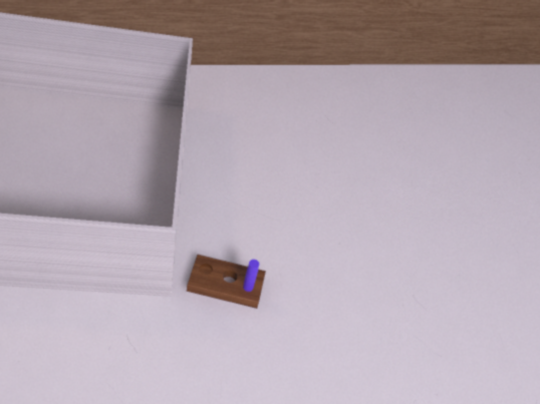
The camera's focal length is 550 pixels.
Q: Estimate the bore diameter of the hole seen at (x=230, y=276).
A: 1.5cm
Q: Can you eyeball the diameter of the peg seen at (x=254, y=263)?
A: 1.0cm
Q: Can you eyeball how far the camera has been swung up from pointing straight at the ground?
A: 44 degrees
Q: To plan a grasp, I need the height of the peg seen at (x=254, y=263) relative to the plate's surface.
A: 3.9cm
